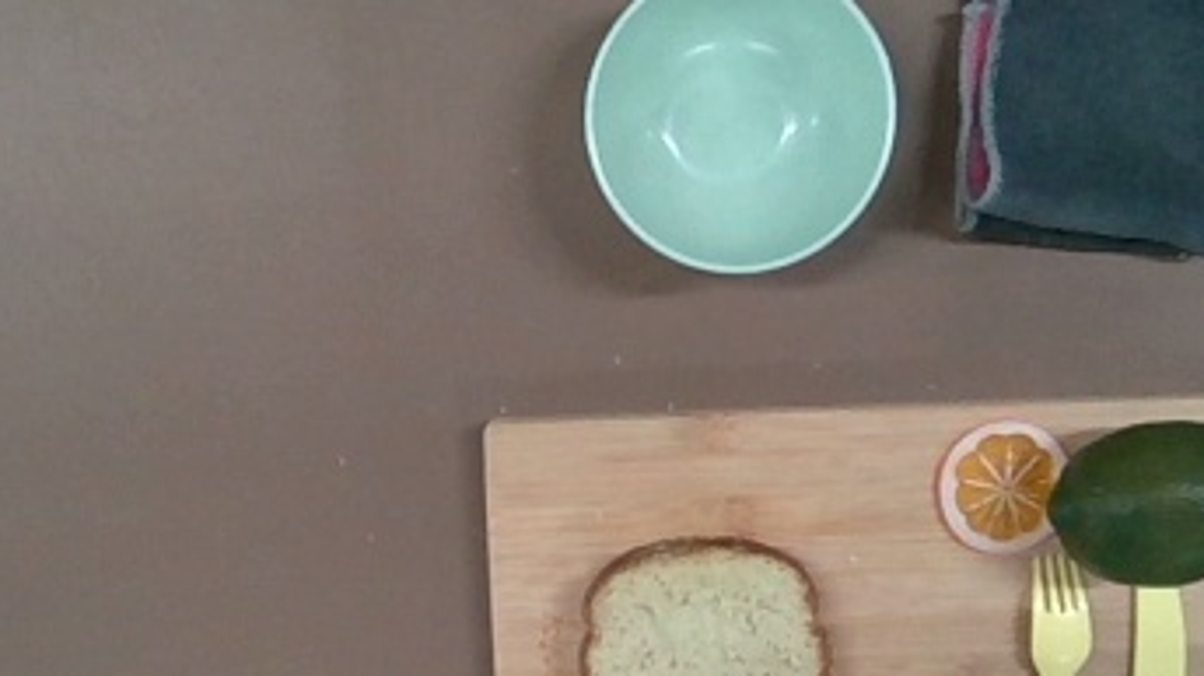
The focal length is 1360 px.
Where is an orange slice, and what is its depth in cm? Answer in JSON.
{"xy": [999, 474], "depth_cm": 57.8}
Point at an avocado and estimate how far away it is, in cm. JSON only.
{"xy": [1163, 502], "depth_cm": 52.3}
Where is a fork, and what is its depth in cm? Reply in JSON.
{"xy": [1062, 642], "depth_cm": 58.3}
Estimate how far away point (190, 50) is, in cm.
57.6
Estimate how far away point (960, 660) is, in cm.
59.6
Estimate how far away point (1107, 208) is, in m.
0.547
